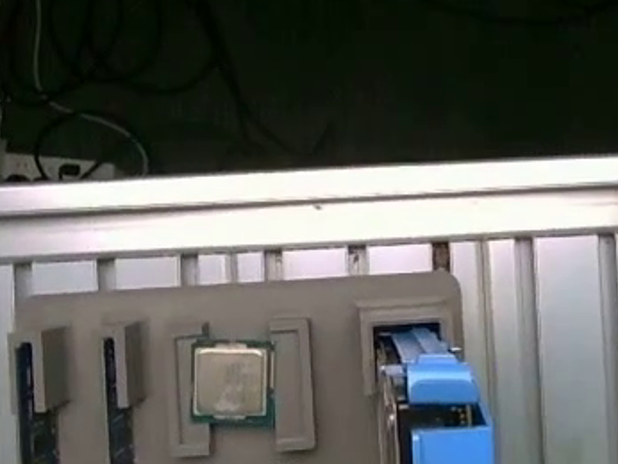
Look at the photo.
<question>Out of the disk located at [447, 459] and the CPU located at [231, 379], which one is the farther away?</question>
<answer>the CPU</answer>
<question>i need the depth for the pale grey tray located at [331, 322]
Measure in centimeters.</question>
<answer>approx. 33.0 cm</answer>
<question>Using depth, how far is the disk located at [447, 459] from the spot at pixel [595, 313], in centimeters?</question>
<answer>approx. 18.4 cm</answer>
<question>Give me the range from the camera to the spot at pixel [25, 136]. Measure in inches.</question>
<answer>approx. 48.4 in</answer>
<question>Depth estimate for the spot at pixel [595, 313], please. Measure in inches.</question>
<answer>approx. 12.8 in</answer>
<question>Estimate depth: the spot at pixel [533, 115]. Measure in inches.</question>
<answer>approx. 45.1 in</answer>
